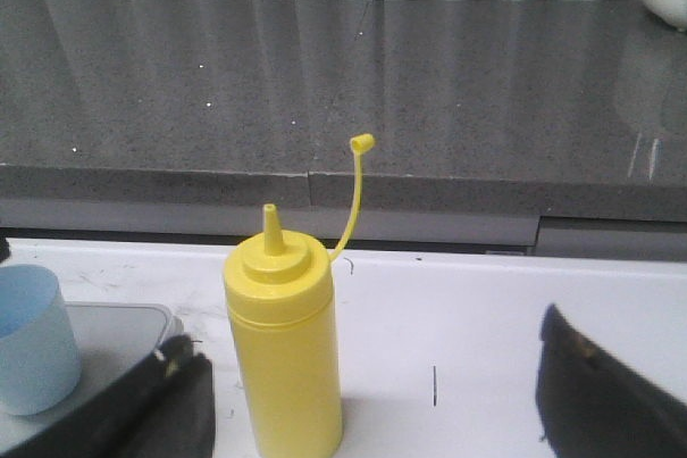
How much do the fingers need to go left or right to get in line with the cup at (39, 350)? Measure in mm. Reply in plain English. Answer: To be in line with the cup at (39, 350), the fingertips should slide 201mm left.
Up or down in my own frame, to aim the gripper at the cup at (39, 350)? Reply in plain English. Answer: To aim directly at the cup at (39, 350), the end effector must shift, in its own frame, down.
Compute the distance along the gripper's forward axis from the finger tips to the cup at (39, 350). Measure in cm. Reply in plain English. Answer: In the gripper's forward direction, the gap from the tips to the cup at (39, 350) measures 19.6cm.
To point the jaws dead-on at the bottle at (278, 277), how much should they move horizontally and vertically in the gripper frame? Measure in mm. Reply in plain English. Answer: In the gripper's own frame, pointing the fingers straight at the bottle at (278, 277) calls for a shift of 47mm left and 62mm down.
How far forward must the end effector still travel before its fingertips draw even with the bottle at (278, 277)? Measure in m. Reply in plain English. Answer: Along the gripper's pointing direction, the bottle at (278, 277) lies ahead of the fingertips by 0.167m.
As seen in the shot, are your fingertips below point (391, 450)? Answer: No.
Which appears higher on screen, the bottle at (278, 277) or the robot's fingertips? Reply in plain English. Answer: The bottle at (278, 277) is higher in the shot.
